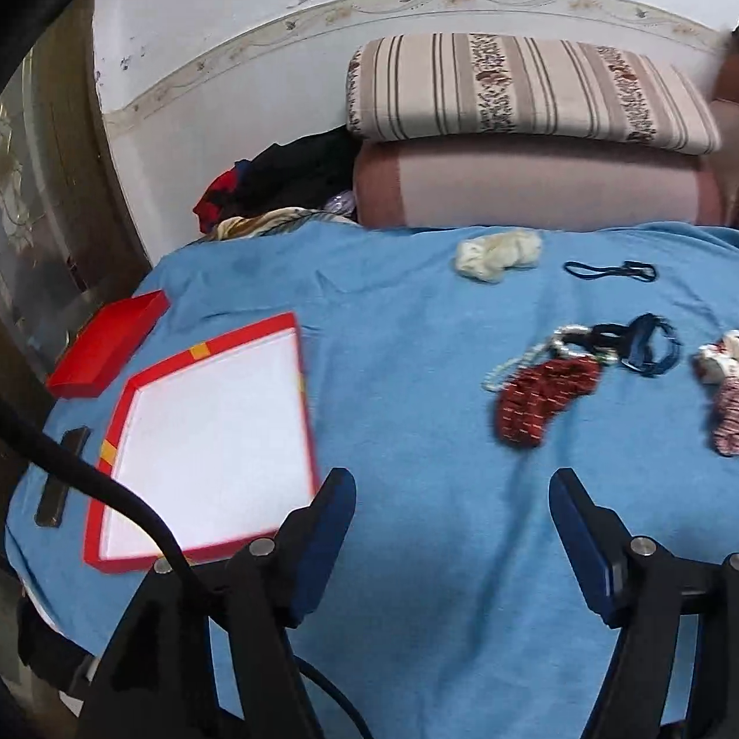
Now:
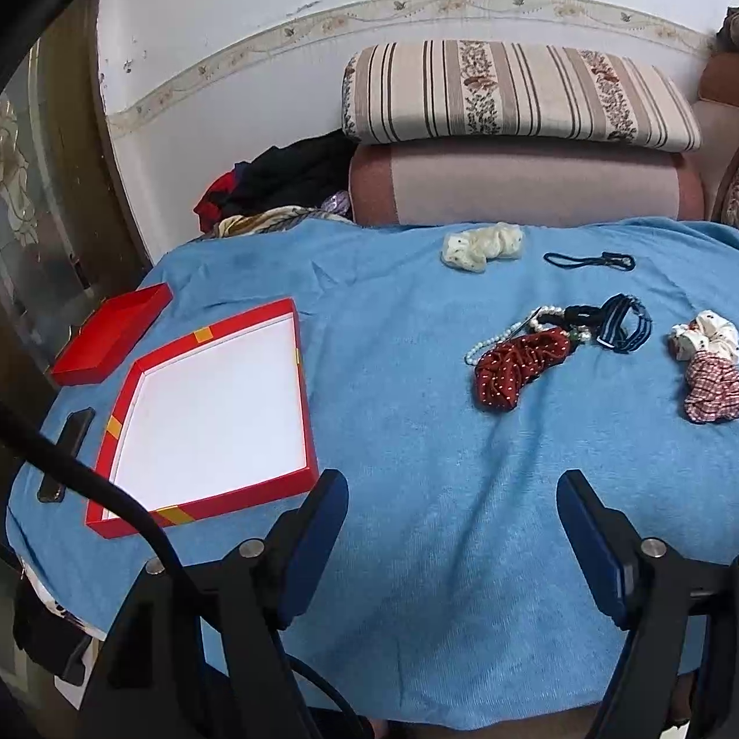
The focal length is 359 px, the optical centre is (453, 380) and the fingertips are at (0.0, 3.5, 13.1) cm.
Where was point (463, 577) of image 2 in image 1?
[488, 627]
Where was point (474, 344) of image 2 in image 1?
[492, 367]
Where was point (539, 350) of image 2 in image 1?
[567, 381]
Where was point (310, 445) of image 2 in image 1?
[316, 478]
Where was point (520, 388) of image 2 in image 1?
[547, 424]
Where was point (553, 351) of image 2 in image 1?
[581, 382]
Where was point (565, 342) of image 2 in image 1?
[595, 372]
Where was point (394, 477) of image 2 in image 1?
[411, 517]
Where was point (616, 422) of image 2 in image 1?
[645, 455]
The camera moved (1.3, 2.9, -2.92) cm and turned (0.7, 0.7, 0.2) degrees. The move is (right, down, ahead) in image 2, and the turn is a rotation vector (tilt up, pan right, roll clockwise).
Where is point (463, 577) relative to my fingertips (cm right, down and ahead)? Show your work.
Match in image 1: (488, 627)
Lens distortion: too large to triangulate
Depth ≈ 21.1 cm
Right of the camera ≈ 0.6 cm
Down from the camera ≈ 12.9 cm
From the fingertips = (right, down, depth) − fingertips = (0.6, 12.9, 21.1) − (0.0, 3.5, 13.1) = (0.6, 9.4, 8.0) cm
Would the fingertips close on that exact spot? no
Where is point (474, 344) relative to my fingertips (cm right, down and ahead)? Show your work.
Match in image 1: (492, 367)
Lens distortion: small
With the camera's turn undone = (492, 367) rotated by (-0.7, -0.7, -0.2) degrees = (488, 371)
Shift in y = 371 − 344 = 27 px
Pixels from centre = 371 − 380 = -9 px
Depth = (focal length × move down − pixels from centre × move ahead) / shift = (359 × 2.9 − (-9) × (-2.92)) / 27 = (1041.1 − 26.28) / 27 = 1014.82 / 27 = 37.6 cm
Right of the camera = (x − centre x) × depth / focal length = (474 − 453) × 37.6 / 359 = 2.2 cm
Down from the camera = (y − centre y) × depth / focal length = (344 − 380) × 37.6 / 359 = -3.8 cm
From the fingertips = (right, down, depth) − fingertips = (2.2, -3.8, 37.6) − (0.0, 3.5, 13.1) = (2.2, -7.3, 24.5) cm
Would the fingertips close on that exact spot? no
